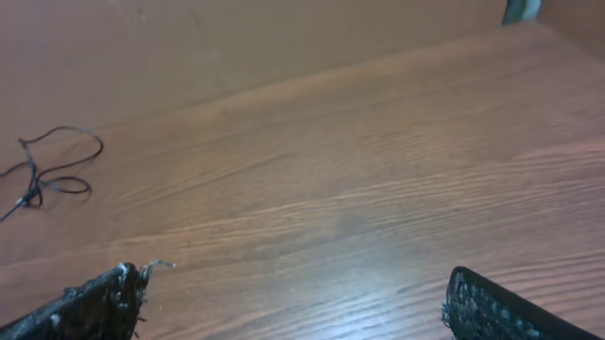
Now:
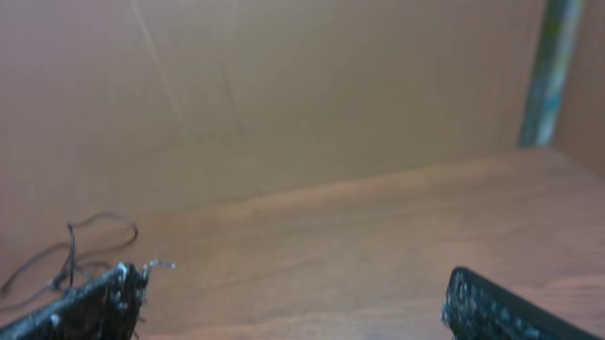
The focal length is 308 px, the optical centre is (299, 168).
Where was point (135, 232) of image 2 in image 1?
[101, 144]
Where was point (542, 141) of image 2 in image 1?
[529, 15]
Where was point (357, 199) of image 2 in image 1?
[332, 91]
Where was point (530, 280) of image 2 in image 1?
[501, 154]
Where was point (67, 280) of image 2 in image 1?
[36, 197]
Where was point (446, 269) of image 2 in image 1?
[421, 151]
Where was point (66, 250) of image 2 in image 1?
[29, 168]
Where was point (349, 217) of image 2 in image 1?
[324, 109]
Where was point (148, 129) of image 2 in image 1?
[86, 22]
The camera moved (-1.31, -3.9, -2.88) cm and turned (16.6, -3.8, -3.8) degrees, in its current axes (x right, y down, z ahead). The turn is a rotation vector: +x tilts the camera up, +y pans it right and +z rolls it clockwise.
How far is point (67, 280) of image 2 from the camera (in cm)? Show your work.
Match in image 1: (36, 197)
Lens distortion: small
Without the rotation = (36, 197) rotated by (-16.6, 3.8, 3.8) degrees = (51, 270)
Disparity in x = 51 − 67 = -16 px
Pixels from centre = 51 − 299 = -248 px
Depth = (focal length × move right − pixels from centre × move ahead) / disparity = (308 × (-1.31) − (-248) × (-2.88)) / (-16) = (-403.48 − 714.24) / (-16) = -1117.72 / (-16) = 69.9 cm
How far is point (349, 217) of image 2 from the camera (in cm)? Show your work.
Match in image 1: (324, 109)
Lens distortion: small
Without the rotation = (324, 109) rotated by (-16.6, 3.8, 3.8) degrees = (345, 201)
Disparity in y = 201 − 217 = -16 px
Pixels from centre = 201 − 168 = 33 px
Depth = (focal length × move down − pixels from centre × move ahead) / disparity = (308 × (-3.9) − 33 × (-2.88)) / (-16) = (-1201.2 − (-95.04)) / (-16) = -1106.16 / (-16) = 69.1 cm
